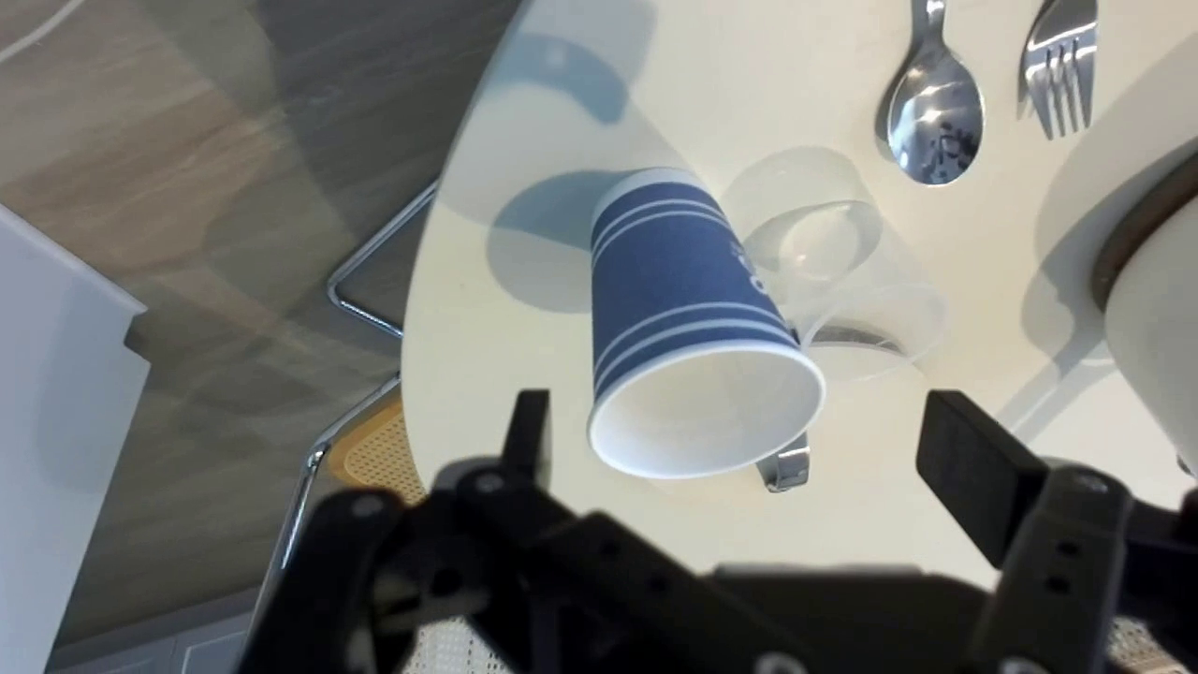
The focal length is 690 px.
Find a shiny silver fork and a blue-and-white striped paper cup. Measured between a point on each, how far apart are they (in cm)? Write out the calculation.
Shiny silver fork: at (1063, 76), depth: about 28.8 cm
Blue-and-white striped paper cup: at (675, 271), depth: about 26.3 cm
Offset in the image plane: about 18.5 cm
Depth offset = 28.8 - 26.3 = 2.5 cm
Total distance = sqrt(offset in the image plane^2 + depth offset^2) = sqrt(18.5^2 + 2.5^2) = 18.7 cm
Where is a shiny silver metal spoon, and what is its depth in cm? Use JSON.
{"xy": [936, 117], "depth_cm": 28.7}
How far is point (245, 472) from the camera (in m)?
2.003
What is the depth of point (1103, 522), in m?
0.101
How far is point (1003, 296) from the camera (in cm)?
41.0
